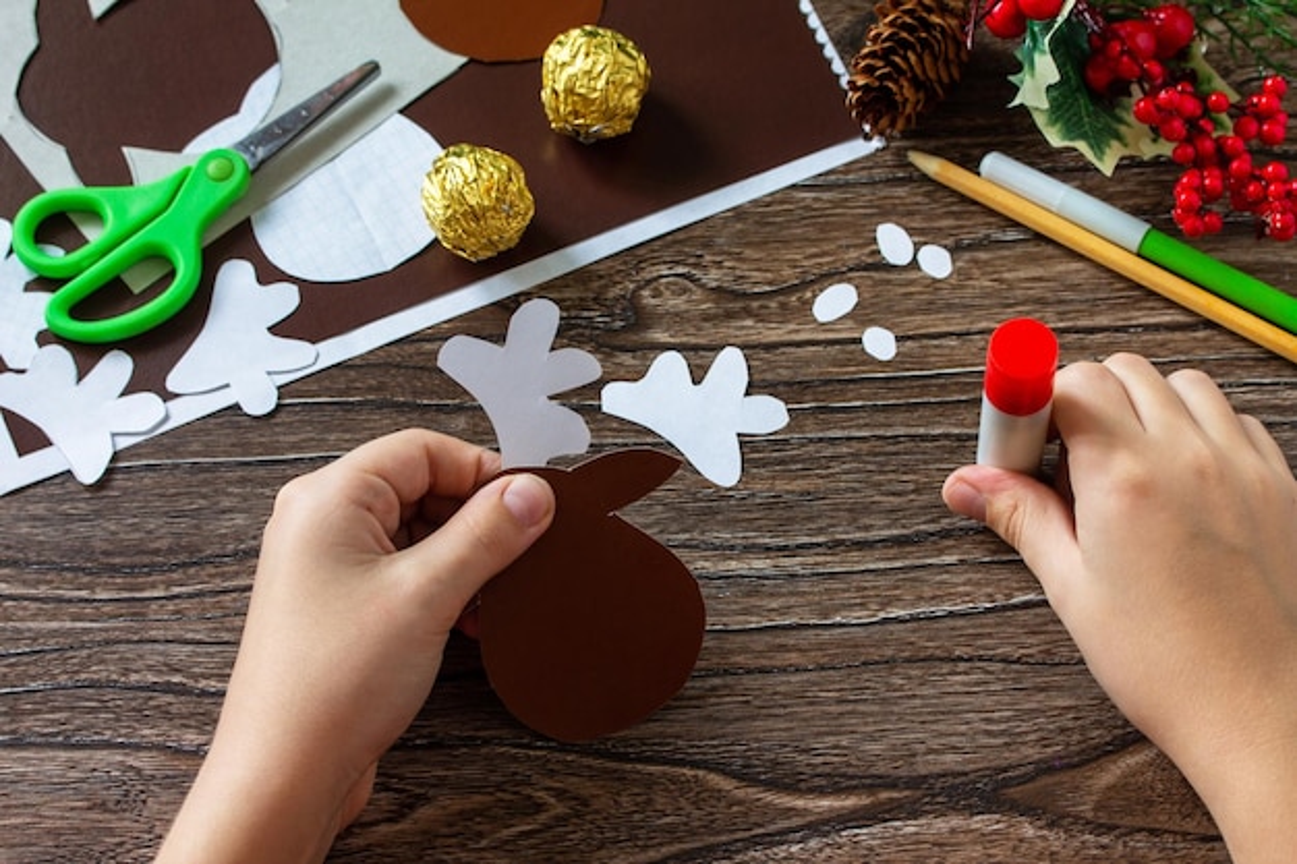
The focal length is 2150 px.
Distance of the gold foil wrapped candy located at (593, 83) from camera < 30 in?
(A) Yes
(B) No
A
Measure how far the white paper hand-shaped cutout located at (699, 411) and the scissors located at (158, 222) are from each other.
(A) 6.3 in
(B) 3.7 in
A
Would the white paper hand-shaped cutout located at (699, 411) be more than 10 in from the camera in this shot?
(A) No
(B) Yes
B
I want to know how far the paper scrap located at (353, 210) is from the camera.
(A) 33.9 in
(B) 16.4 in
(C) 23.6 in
C
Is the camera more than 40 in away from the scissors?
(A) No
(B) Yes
A
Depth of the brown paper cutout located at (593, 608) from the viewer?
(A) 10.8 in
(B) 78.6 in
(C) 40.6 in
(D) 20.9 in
D
